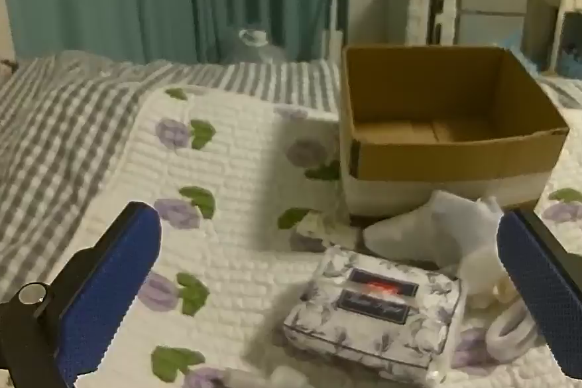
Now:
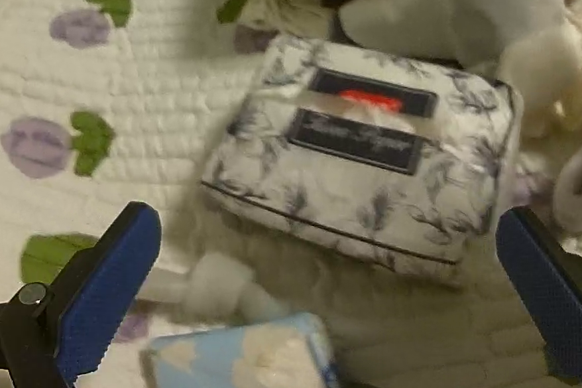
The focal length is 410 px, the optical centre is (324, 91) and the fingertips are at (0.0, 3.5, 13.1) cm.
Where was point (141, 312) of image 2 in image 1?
out of view
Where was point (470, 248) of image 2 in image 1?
[434, 361]
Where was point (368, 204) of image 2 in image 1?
[379, 338]
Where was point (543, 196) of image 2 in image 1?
[481, 339]
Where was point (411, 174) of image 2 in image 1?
[403, 324]
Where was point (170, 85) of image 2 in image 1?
[247, 266]
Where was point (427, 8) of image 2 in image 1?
[418, 233]
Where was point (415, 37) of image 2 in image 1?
[411, 249]
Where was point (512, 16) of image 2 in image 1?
[469, 238]
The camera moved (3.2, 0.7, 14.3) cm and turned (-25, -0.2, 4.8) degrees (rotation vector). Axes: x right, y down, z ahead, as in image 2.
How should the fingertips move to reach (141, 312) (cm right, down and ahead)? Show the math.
Match in image 1: out of view, so can't triangulate
Depth by eye ≈ 15.5 cm
Right of the camera ≈ -8.4 cm
Down from the camera ≈ 10.1 cm
From the fingertips = (right, down, depth) - fingertips = (-8.4, 10.1, 15.5) - (0.0, 3.5, 13.1) = (-8.4, 6.6, 2.4) cm
Is that point where the fingertips would close? no
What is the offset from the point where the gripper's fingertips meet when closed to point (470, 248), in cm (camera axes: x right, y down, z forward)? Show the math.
Match in image 1: (434, 361)
Lens distortion: too large to triangulate
Depth by eye ≈ 12.8 cm
Right of the camera ≈ 5.1 cm
Down from the camera ≈ 5.4 cm
From the fingertips = (right, down, depth) - fingertips = (5.1, 5.4, 12.8) - (0.0, 3.5, 13.1) = (5.1, 1.9, -0.3) cm
Is that point where the fingertips would close? no
